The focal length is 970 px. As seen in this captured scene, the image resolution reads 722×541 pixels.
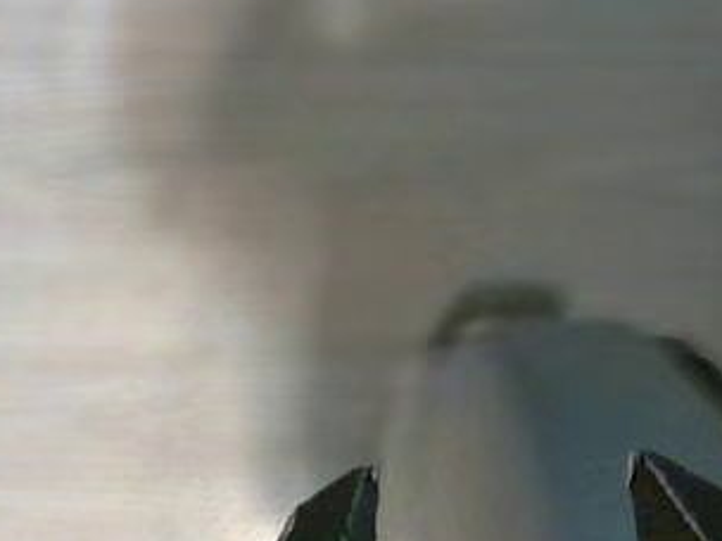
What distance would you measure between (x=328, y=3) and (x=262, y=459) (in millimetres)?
237

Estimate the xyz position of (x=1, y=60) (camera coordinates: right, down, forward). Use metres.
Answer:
(-0.177, -0.103, 0.503)

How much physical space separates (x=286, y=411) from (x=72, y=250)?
0.442 feet

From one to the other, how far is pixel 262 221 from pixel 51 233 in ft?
0.345

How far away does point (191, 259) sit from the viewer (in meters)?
0.504

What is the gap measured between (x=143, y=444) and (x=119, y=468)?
0.017 metres

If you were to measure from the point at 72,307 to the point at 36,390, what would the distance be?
0.046 metres

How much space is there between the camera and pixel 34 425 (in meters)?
0.500

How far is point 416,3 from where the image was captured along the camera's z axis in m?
0.511

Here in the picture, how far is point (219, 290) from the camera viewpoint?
19.85 inches

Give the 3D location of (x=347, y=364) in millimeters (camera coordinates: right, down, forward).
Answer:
(-6, 49, 504)

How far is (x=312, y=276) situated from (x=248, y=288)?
3.3 centimetres

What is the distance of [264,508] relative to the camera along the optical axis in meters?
0.501

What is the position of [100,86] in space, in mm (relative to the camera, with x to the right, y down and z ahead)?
(-129, -91, 504)

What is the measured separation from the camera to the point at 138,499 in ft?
1.643

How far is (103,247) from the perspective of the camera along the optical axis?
1.649 feet

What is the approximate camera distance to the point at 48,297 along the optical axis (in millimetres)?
501

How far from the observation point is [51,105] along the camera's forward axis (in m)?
0.503
